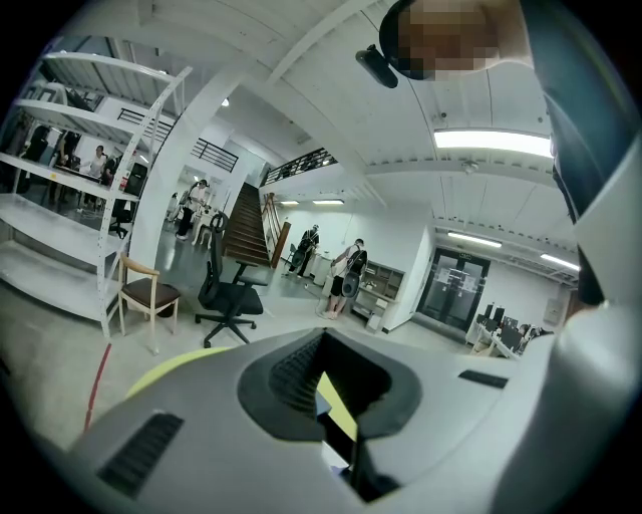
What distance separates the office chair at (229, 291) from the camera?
approximately 49 inches
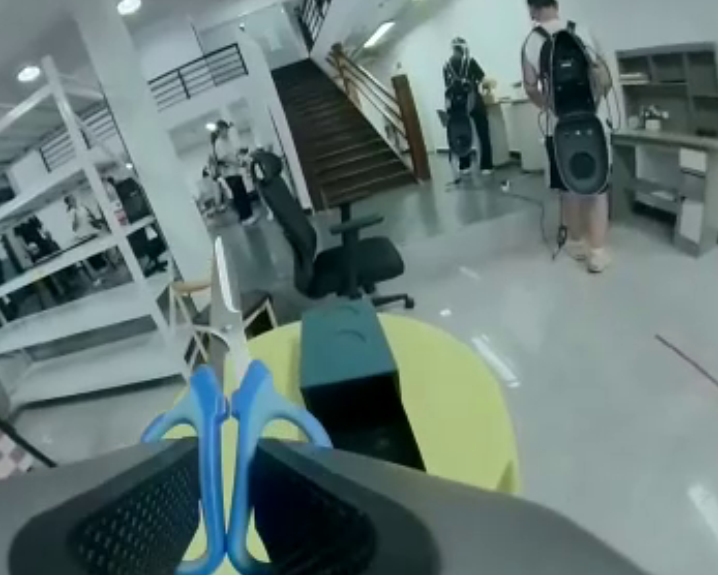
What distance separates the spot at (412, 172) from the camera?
approximately 148 inches
